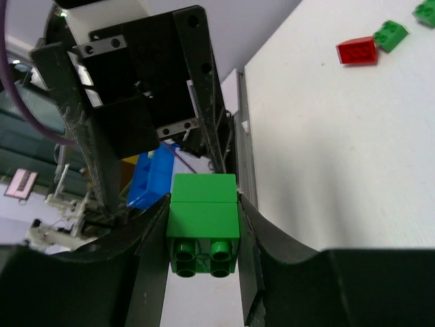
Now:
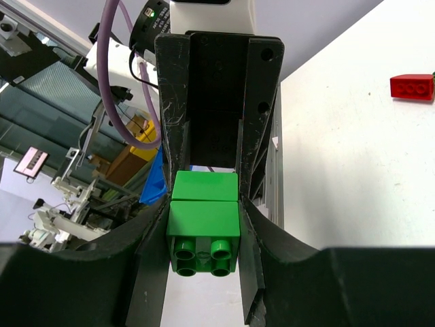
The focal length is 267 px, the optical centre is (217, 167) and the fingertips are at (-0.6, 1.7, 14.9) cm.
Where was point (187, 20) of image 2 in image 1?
[84, 22]
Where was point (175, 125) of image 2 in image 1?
[79, 124]
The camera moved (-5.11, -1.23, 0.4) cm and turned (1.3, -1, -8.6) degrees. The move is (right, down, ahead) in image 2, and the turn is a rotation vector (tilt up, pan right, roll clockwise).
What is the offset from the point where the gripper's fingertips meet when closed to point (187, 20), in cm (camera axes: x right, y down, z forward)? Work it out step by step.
In image 1: (84, 22)
Lens distortion: small
Corrected for the turn = (84, 22) rotated by (-1.3, 1, 8.6) degrees = (114, 13)
Parallax in x = 114 - 187 = -73 px
Pixels from centre = 114 - 217 = -103 px
Depth = (focal length * move right - pixels from centre * move ahead) / parallax = (267 * (-5.11) - (-103) * 0.4) / (-73) = (-1364.37 - (-41.2)) / (-73) = -1323.17 / (-73) = 18.1 cm
Right of the camera = (x - centre x) * depth / focal length = (187 - 217) * 18.1 / 267 = -2.0 cm
Down from the camera = (y - centre y) * depth / focal length = (20 - 167) * 18.1 / 267 = -10.0 cm
Offset = (right, down, depth) - fingertips = (-2.0, -10.0, 18.1) - (-0.6, 1.7, 14.9) = (-1.4, -11.7, 3.2) cm
Would the fingertips close on that exact spot? no
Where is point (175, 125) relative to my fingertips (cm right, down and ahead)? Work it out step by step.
In image 1: (79, 124)
Lens distortion: small
Corrected for the turn = (79, 124) rotated by (-1.3, 1, 8.6) degrees = (93, 111)
Parallax in x = 93 - 175 = -82 px
Pixels from centre = 93 - 217 = -124 px
Depth = (focal length * move right - pixels from centre * move ahead) / parallax = (267 * (-5.11) - (-124) * 0.4) / (-82) = (-1364.37 - (-49.6)) / (-82) = -1314.77 / (-82) = 16.0 cm
Right of the camera = (x - centre x) * depth / focal length = (175 - 217) * 16.0 / 267 = -2.5 cm
Down from the camera = (y - centre y) * depth / focal length = (125 - 167) * 16.0 / 267 = -2.5 cm
Offset = (right, down, depth) - fingertips = (-2.5, -2.5, 16.0) - (-0.6, 1.7, 14.9) = (-1.9, -4.2, 1.1) cm
Would the fingertips close on that exact spot? no
